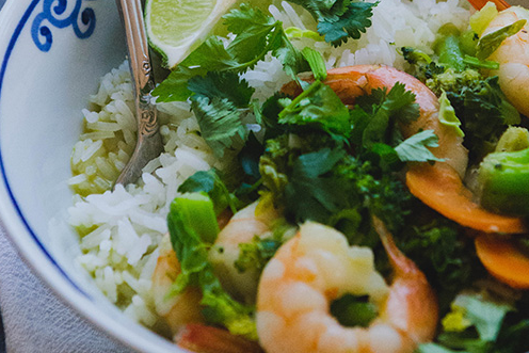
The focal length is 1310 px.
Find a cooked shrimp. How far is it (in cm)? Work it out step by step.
Location: (314, 320)
Endpoints: (258, 288), (433, 331)
Size in pixels = √((433 − 258)² + (331 − 288)²) = 180 px
True size ≈ 4.3 cm
Distance from the camera = focal length × true size / size in pixels = 1310 × 4.3 / 180 = 31.3 cm
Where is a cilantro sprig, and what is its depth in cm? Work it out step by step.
Location: (226, 74)
Endpoints: (196, 118), (272, 19)
Size in pixels = √((272 − 196)² + (118 − 19)²) = 125 px
True size ≈ 3.5 cm
Distance from the camera = focal length × true size / size in pixels = 1310 × 3.5 / 125 = 36.7 cm
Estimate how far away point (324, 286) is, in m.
0.312
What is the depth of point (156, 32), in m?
0.382
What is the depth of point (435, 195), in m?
0.337
